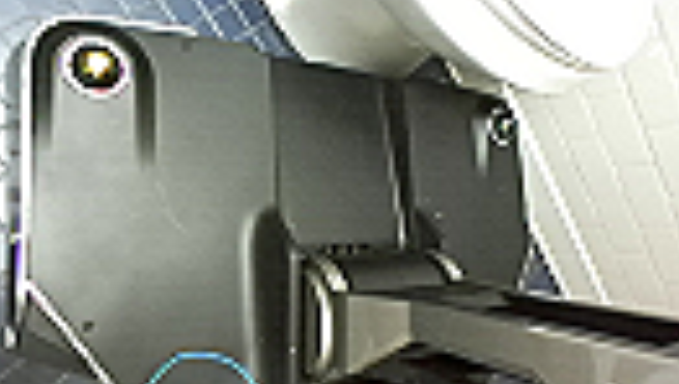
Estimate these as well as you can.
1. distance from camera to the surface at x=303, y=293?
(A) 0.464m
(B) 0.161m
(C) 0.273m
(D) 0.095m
A
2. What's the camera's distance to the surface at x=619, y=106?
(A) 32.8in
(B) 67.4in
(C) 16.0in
A
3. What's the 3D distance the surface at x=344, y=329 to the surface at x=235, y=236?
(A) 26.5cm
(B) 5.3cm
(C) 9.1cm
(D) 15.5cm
D
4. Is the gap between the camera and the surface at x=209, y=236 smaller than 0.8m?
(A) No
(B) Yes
B
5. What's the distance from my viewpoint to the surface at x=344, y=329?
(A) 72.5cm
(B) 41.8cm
B
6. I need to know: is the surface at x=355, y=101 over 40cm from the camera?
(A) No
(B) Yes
B
